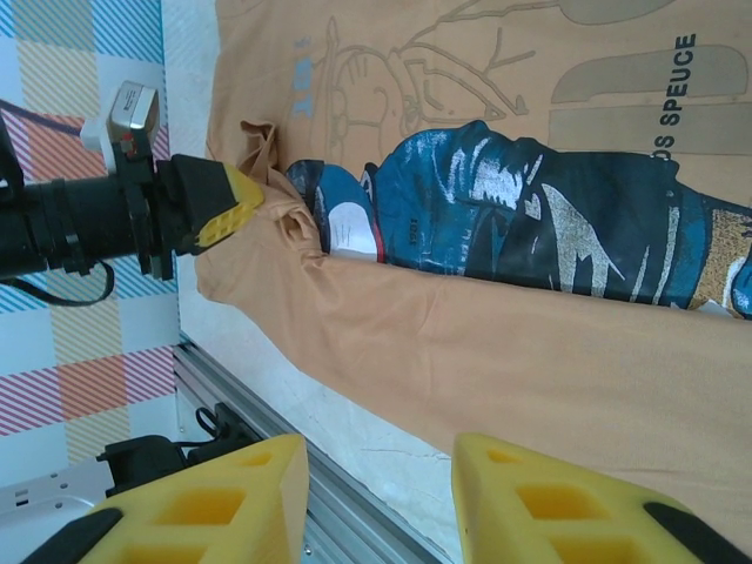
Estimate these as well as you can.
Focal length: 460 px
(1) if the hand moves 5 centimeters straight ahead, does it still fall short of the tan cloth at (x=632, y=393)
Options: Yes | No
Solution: Yes
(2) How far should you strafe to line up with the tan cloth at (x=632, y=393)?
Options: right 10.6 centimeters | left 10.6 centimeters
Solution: right 10.6 centimeters
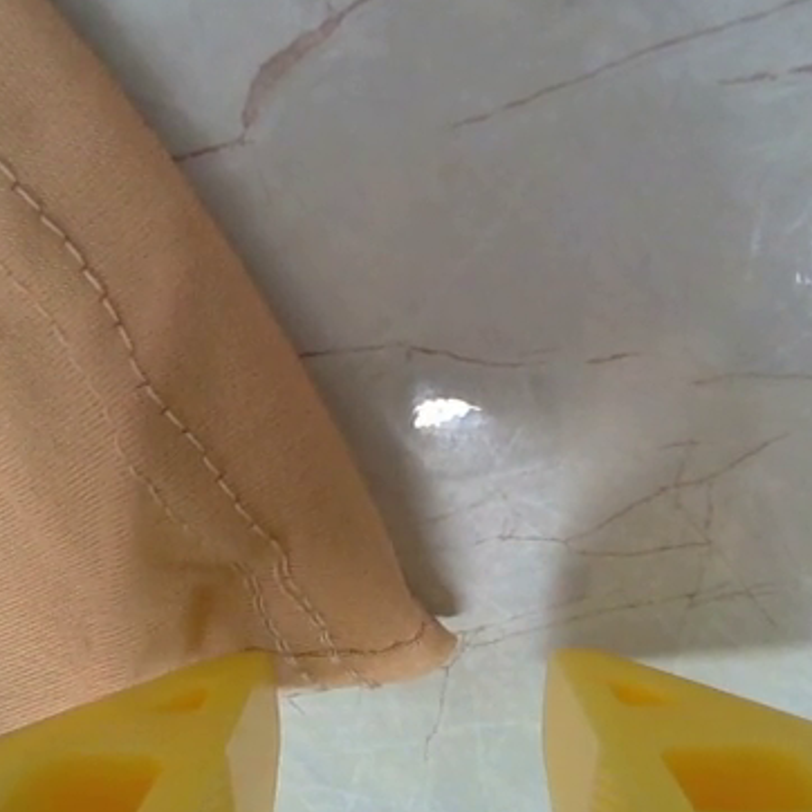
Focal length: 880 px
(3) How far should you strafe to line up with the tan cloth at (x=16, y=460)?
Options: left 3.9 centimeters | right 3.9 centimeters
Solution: left 3.9 centimeters
